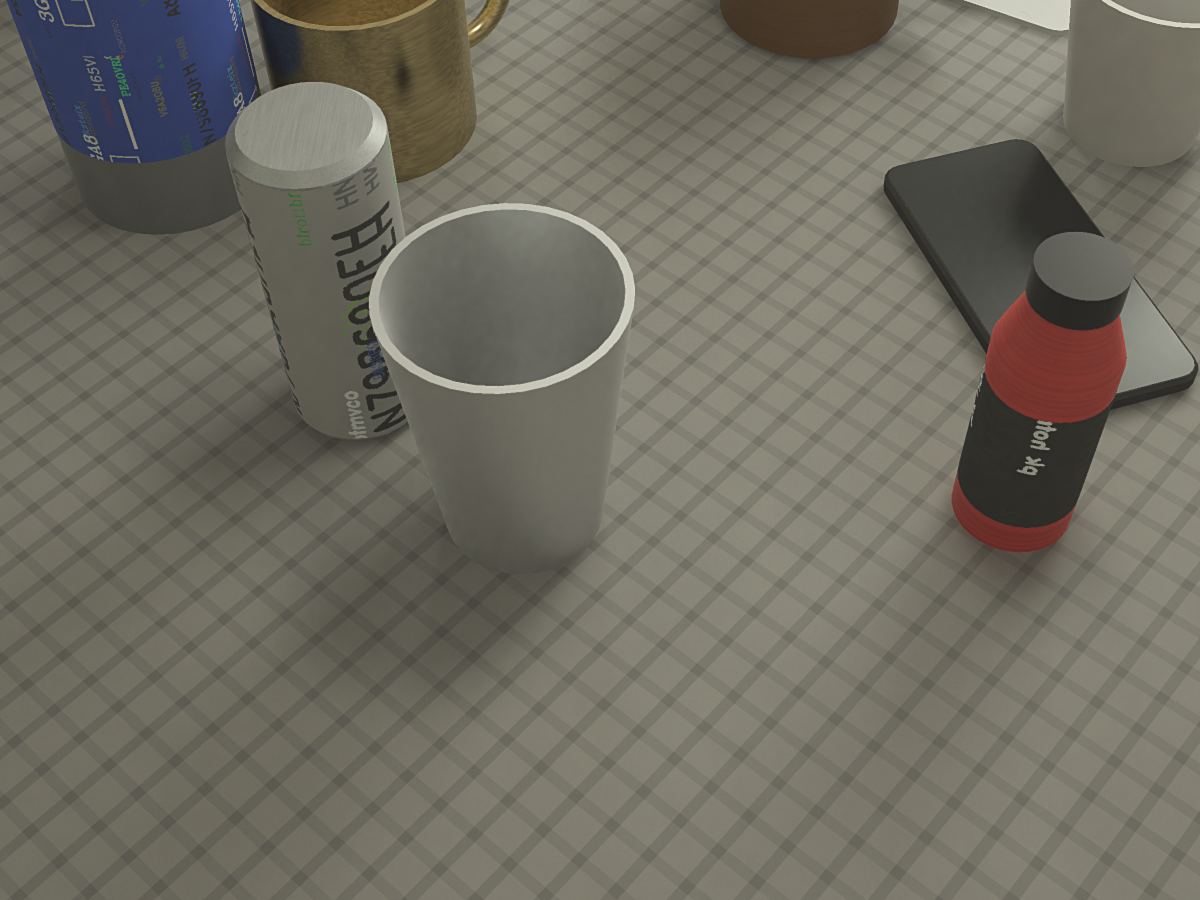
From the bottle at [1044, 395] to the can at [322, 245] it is 23.9 cm.
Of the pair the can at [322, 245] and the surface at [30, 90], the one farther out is the surface at [30, 90].
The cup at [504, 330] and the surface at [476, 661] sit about 11.6 cm from each other.
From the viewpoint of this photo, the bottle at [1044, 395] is 48.9 cm away.
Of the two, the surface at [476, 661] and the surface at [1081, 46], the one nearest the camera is the surface at [476, 661].
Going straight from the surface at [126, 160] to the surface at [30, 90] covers 13.4 cm.
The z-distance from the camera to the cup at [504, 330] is 54.4 cm.
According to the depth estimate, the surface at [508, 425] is 47.2 cm from the camera.
